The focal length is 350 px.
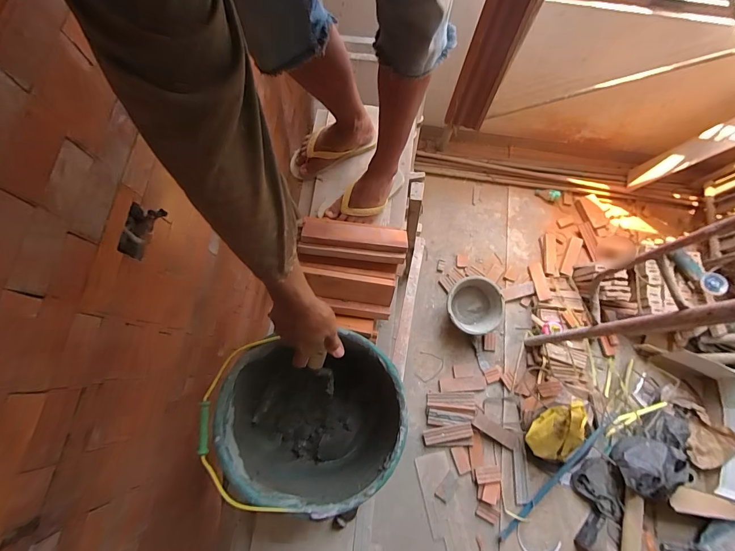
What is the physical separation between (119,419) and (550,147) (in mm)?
2252

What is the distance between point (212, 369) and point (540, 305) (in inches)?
60.98

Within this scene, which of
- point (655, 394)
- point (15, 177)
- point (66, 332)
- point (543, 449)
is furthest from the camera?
point (655, 394)

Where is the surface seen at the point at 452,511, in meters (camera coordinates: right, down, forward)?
(0.378, 1.054, 1.580)

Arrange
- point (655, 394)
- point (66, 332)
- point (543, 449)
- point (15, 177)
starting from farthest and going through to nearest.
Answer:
point (655, 394) → point (543, 449) → point (66, 332) → point (15, 177)

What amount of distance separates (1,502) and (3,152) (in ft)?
1.492

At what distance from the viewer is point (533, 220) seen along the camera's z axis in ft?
6.612

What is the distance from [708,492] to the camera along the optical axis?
61.32 inches

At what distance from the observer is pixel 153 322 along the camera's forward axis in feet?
2.563

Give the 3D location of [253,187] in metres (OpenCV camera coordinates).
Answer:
(-0.105, -0.080, 0.325)

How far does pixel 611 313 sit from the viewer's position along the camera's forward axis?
180.3 cm

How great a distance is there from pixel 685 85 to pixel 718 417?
1562mm

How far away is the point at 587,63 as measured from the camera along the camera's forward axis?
1.589 metres

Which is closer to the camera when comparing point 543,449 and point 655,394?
point 543,449

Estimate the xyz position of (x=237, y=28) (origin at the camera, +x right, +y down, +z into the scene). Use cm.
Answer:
(-9.5, -18.1, 25.9)

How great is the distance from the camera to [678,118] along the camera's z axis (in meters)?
1.733

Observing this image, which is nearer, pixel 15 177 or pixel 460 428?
pixel 15 177

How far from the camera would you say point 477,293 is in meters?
1.811

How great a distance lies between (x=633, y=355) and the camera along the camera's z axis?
176.8cm

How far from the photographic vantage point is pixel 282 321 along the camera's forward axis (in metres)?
0.491

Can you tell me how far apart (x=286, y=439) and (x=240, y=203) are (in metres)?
0.567

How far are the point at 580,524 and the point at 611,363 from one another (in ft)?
2.462

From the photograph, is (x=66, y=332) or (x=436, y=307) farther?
(x=436, y=307)
